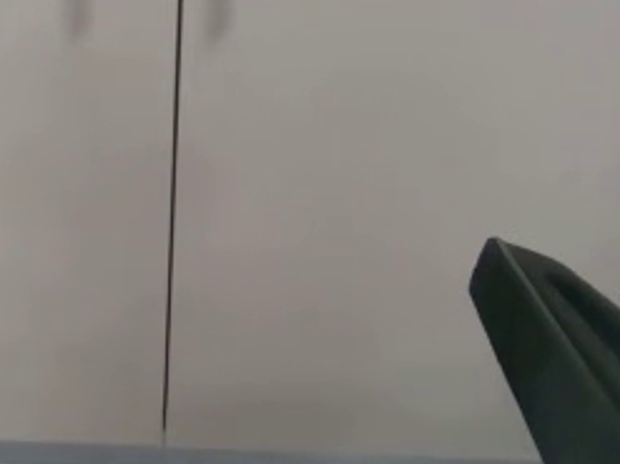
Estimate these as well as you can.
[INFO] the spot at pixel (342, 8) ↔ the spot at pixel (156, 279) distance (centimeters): 23
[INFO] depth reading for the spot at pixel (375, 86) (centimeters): 52
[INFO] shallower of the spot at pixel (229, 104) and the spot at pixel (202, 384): spot at pixel (229, 104)
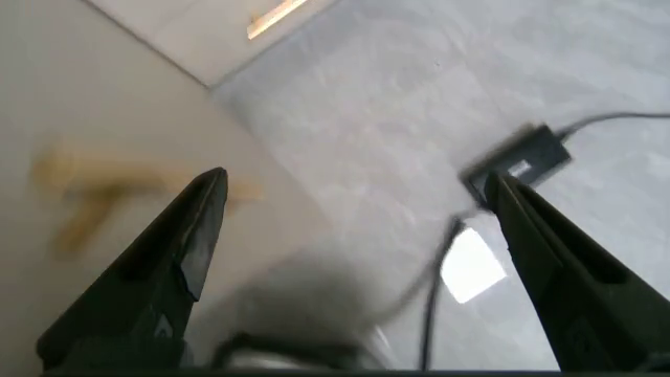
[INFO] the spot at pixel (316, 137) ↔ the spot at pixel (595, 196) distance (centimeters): 61
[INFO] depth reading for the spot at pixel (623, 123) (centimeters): 72
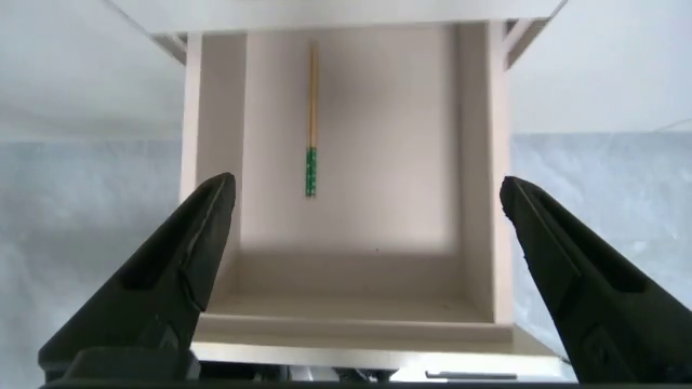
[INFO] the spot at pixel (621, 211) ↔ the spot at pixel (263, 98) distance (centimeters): 82
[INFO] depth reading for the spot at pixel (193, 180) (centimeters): 41
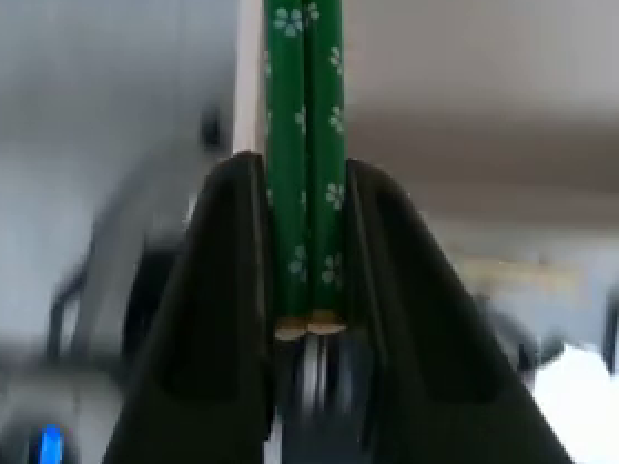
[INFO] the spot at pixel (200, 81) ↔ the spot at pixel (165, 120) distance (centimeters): 9
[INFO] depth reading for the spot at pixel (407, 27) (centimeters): 66
